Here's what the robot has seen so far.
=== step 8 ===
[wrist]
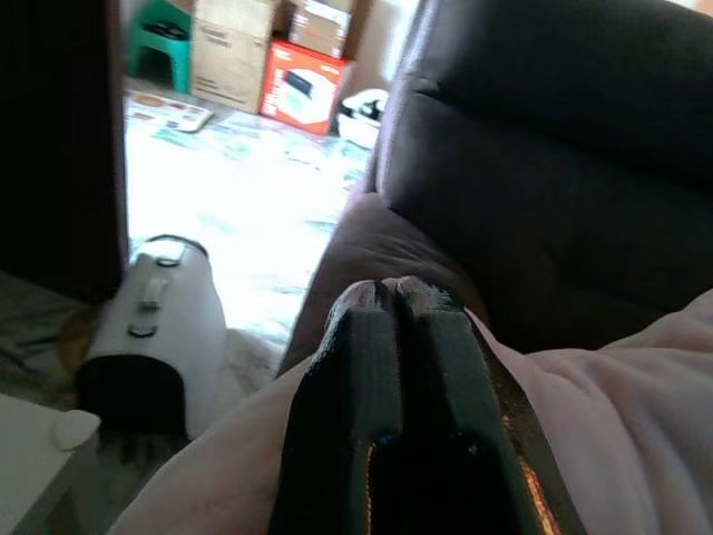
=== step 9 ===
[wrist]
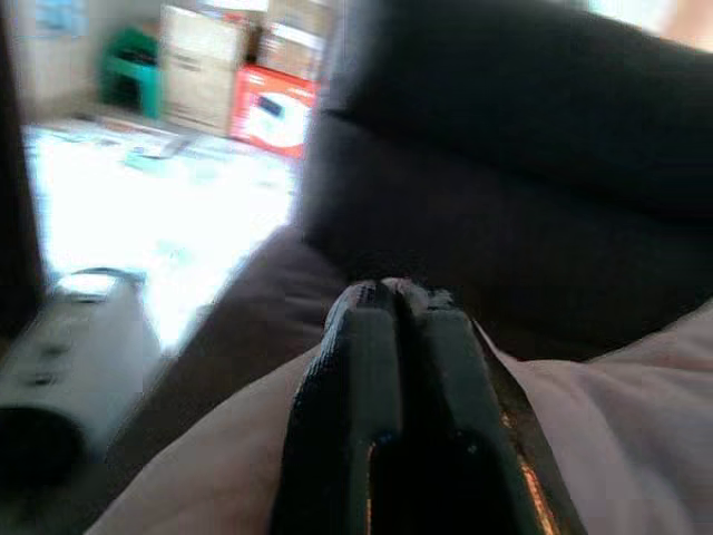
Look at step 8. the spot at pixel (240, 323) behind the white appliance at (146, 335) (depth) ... 387mm
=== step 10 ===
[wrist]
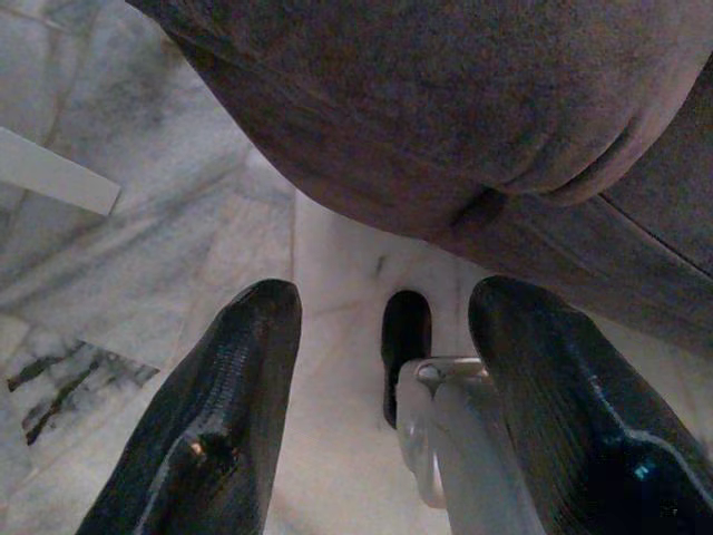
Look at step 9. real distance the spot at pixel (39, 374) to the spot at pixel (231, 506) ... 874mm
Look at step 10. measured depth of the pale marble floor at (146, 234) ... 668mm
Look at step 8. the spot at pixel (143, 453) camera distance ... 855mm
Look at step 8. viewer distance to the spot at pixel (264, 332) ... 1187mm
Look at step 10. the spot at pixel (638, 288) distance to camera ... 287mm
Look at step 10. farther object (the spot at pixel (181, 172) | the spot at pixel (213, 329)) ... The spot at pixel (181, 172)
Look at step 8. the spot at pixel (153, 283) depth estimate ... 894mm
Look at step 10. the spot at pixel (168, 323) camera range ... 655mm
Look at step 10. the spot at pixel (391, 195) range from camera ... 351mm
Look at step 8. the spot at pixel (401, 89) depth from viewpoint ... 683mm
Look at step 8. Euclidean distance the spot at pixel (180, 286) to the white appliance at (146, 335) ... 141mm
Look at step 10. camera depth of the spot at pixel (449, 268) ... 671mm
